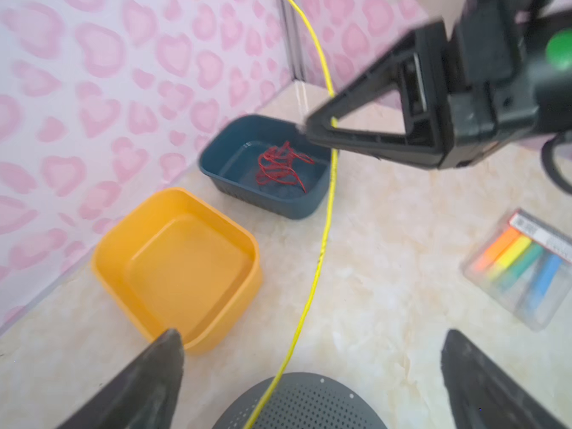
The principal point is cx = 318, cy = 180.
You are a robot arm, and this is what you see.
Prompt: Where does the dark grey round perforated disc lie, in inches, relative to the point between the gripper's closed fingertips? Use camera axes x right, y down, z forward.
Response: [0.2, 5.7, 6.8]

